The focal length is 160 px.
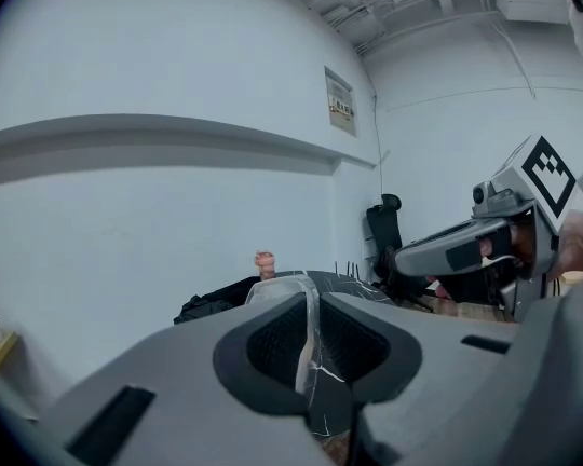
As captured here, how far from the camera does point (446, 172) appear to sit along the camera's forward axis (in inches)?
41.34

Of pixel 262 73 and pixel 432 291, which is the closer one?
pixel 262 73

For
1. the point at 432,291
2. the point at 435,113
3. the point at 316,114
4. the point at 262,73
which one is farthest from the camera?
the point at 432,291

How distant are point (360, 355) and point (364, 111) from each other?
189.1 centimetres

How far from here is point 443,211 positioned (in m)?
1.157

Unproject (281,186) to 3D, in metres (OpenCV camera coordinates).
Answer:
(-0.065, -0.282, 0.954)

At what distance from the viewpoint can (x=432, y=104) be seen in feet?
3.077

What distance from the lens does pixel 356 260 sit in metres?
1.488

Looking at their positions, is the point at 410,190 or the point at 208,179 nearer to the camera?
the point at 208,179

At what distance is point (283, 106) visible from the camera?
2.329 ft

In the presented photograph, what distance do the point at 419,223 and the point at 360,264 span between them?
0.752 metres

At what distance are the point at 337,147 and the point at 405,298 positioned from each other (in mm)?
1605

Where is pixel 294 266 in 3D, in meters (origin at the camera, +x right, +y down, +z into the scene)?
(0.016, 0.226, 1.076)

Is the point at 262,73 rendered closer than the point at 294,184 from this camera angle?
Yes

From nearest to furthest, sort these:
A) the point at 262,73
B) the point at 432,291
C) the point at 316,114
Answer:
the point at 262,73
the point at 316,114
the point at 432,291

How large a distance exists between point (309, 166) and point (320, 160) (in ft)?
0.461

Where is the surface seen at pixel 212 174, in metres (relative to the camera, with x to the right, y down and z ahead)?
(-0.375, -0.267, 0.699)

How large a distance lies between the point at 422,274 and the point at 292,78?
1.122 m

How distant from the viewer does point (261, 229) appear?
0.900m

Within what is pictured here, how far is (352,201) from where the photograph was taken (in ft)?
4.391

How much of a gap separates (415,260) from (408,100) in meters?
2.016

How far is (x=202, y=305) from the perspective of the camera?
503 millimetres

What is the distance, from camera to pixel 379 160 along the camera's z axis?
1.519 meters
